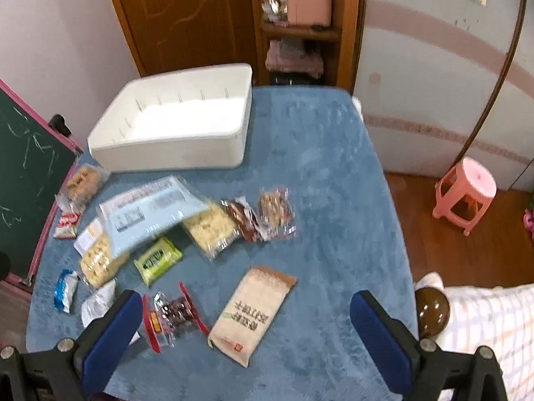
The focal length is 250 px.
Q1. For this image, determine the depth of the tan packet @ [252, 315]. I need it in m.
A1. Around 0.303 meters.

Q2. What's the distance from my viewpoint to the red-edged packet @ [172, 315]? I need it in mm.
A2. Around 314 millimeters.

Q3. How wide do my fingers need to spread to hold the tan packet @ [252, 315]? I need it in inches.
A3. Around 2.5 inches.

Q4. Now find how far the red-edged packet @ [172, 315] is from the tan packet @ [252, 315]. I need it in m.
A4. Around 0.113 meters.

